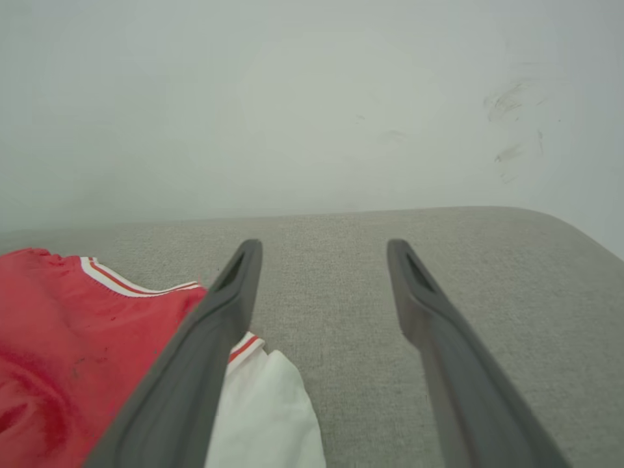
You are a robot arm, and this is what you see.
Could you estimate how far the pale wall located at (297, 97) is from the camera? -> 49.8 cm
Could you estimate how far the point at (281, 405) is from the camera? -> 16.4 cm
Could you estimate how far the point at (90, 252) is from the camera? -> 35.5 cm
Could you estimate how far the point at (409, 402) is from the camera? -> 18.7 cm
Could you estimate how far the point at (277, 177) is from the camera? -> 56.3 cm
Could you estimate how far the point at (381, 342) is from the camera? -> 22.3 cm
